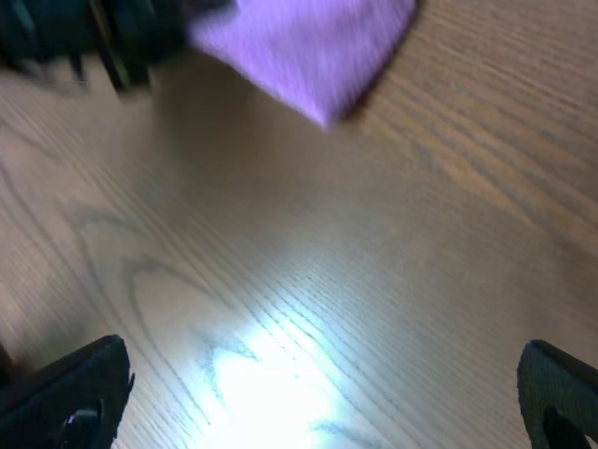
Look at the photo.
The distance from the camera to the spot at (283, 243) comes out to 33.0 centimetres.
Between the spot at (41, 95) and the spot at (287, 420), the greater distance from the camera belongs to the spot at (41, 95).
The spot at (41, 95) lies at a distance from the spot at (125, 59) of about 26.8 centimetres.
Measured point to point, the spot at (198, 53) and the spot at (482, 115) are 27.3 centimetres apart.
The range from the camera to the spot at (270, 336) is 32.1 centimetres.
